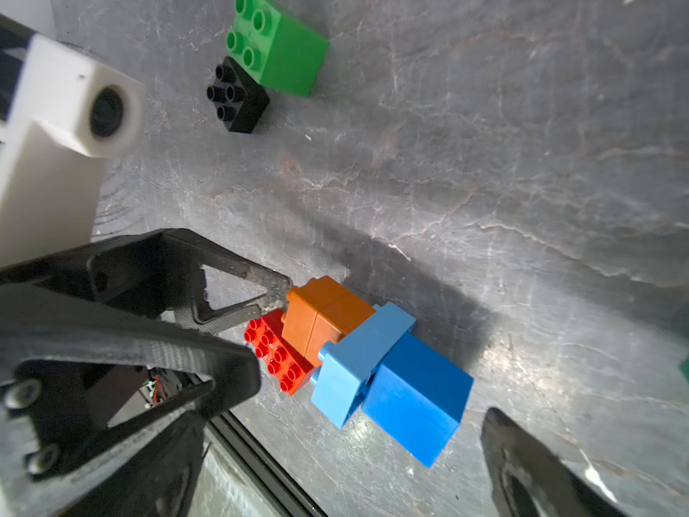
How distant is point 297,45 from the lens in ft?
0.50

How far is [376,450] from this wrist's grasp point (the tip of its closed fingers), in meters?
0.14

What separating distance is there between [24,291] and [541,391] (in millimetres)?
203

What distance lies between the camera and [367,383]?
136 millimetres

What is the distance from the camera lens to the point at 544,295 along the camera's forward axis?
0.13 m

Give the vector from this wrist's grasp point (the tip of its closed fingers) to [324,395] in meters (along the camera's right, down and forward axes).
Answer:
(-0.009, 0.009, 0.040)

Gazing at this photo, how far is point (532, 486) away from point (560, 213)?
97 mm

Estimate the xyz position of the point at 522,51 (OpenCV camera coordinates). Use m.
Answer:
(0.073, -0.078, 0.117)

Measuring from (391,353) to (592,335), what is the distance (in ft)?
0.28

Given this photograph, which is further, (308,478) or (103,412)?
(308,478)

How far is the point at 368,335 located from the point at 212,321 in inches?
3.82

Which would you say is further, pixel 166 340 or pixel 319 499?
pixel 319 499

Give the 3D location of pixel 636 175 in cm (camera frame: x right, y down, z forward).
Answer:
(10.7, -2.8, 10.6)

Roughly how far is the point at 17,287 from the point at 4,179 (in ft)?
0.13

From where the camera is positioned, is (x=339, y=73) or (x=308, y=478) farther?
(x=308, y=478)

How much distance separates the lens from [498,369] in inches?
5.88

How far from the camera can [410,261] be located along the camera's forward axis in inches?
6.50

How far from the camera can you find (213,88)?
196 millimetres

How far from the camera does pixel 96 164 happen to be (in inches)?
5.08

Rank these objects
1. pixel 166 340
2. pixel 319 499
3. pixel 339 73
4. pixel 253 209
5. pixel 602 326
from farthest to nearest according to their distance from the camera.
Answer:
1. pixel 319 499
2. pixel 253 209
3. pixel 339 73
4. pixel 602 326
5. pixel 166 340

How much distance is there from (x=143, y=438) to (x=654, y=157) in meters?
0.20

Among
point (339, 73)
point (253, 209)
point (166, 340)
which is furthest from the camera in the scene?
point (253, 209)

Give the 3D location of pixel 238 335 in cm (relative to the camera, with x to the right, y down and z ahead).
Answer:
(-10.5, 7.1, 28.7)

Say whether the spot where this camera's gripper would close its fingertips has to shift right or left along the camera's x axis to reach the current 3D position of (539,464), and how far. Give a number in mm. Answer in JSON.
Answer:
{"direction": "right", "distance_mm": 47}

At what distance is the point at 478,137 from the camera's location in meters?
0.13

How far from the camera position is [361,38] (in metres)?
0.15

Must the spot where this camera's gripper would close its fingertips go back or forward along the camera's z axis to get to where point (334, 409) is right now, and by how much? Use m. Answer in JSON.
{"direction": "forward", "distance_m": 0.039}
